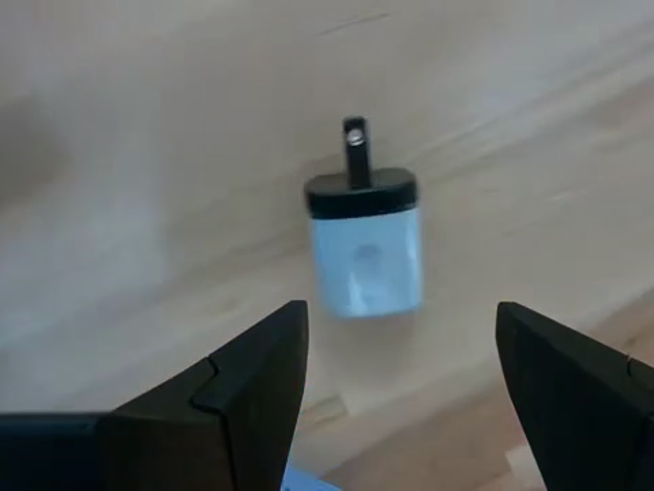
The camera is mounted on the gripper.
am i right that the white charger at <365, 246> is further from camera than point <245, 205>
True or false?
False
